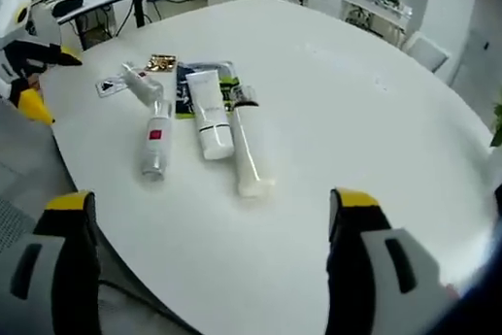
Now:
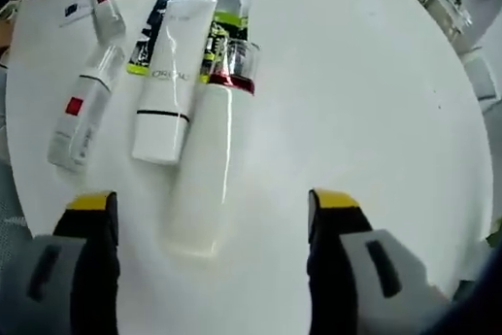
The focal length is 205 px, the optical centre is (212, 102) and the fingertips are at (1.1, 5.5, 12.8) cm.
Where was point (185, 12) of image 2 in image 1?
[202, 78]
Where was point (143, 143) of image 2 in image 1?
[212, 143]
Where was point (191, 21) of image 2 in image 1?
[209, 82]
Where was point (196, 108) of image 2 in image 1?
[234, 120]
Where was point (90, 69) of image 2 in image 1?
[157, 115]
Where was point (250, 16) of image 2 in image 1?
[238, 76]
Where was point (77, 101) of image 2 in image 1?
[156, 132]
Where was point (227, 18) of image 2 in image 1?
[226, 80]
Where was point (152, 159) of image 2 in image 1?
[220, 150]
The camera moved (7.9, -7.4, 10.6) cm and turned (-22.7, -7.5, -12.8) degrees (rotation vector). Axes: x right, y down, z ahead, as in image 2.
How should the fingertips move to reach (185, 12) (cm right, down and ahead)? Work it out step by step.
Same point in image 1: (202, 78)
Lens distortion: small
With the camera's turn undone = (202, 78) rotated by (22.7, 7.5, 12.8) degrees = (246, -12)
Shift in x = 246 - 185 = 61 px
Pixels from centre = 246 - 212 = 34 px
Depth = (focal length * move right - pixels from centre * move ahead) / shift = (205 * 7.9 - 34 * 10.6) / 61 = (1619.5 - 360.4) / 61 = 1259.1 / 61 = 20.6 cm
Right of the camera ~ -2.9 cm
Down from the camera ~ -9.9 cm
Offset = (right, down, depth) - fingertips = (-2.9, -9.9, 20.6) - (1.1, 5.5, 12.8) = (-4.0, -15.4, 7.8) cm
Between the fingers? no
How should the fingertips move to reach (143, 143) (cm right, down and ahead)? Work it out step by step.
Same point in image 1: (212, 143)
Lens distortion: small
With the camera's turn undone = (212, 143) rotated by (22.7, 7.5, 12.8) degrees = (239, 63)
Shift in x = 239 - 143 = 96 px
Pixels from centre = 239 - 212 = 27 px
Depth = (focal length * move right - pixels from centre * move ahead) / shift = (205 * 7.9 - 27 * 10.6) / 96 = (1619.5 - 286.2) / 96 = 1333.3 / 96 = 13.9 cm
Right of the camera ~ -5.0 cm
Down from the camera ~ 2.9 cm
Offset = (right, down, depth) - fingertips = (-5.0, 2.9, 13.9) - (1.1, 5.5, 12.8) = (-6.1, -2.6, 1.1) cm
Between the fingers? no
